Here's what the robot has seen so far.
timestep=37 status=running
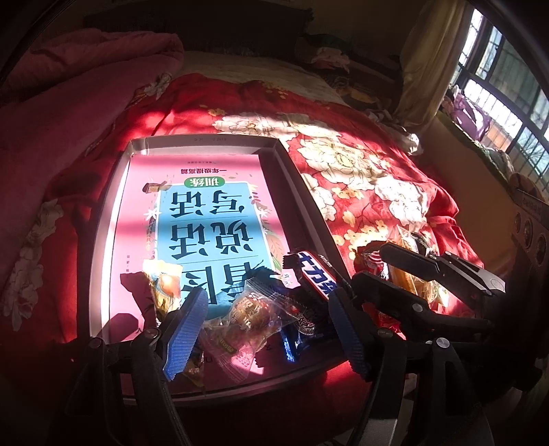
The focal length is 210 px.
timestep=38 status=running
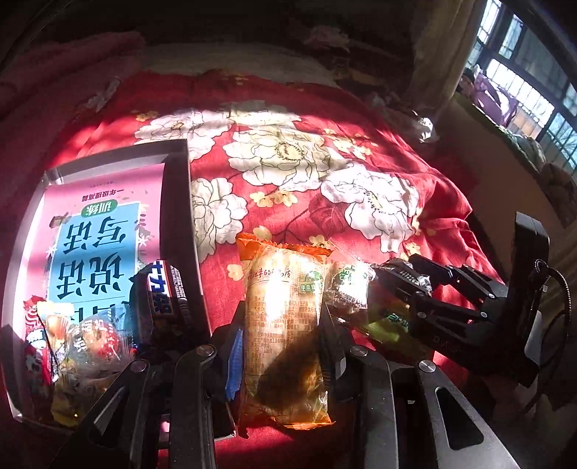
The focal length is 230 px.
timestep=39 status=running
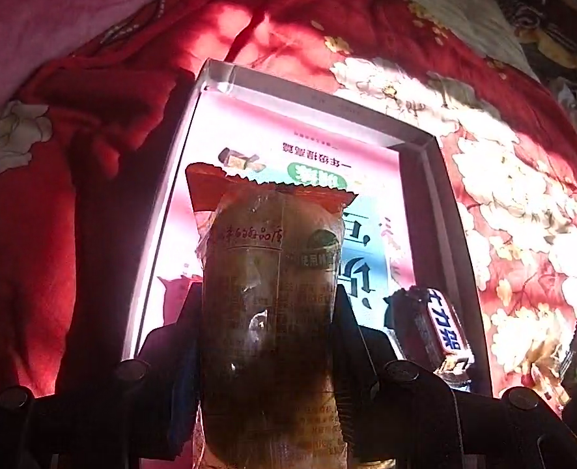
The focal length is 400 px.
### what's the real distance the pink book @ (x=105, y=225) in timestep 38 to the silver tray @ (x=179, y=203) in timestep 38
8.7 cm.

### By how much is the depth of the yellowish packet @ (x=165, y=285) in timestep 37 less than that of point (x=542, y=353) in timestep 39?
14.2 cm.

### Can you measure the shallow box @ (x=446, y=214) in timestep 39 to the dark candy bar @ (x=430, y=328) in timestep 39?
11.1 cm.

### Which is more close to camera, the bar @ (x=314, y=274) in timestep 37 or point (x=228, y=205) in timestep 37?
The bar @ (x=314, y=274) in timestep 37.

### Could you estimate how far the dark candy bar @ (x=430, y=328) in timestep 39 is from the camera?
25.3 cm.

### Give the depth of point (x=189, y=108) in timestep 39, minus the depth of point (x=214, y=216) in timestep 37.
4.3 cm.

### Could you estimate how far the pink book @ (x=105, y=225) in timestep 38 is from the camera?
18.2 cm.

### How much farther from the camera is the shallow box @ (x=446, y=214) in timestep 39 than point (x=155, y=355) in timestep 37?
25.9 cm.

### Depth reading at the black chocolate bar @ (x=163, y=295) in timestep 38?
14.2 cm.

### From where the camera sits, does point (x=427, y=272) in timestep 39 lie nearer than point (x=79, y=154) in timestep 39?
No.

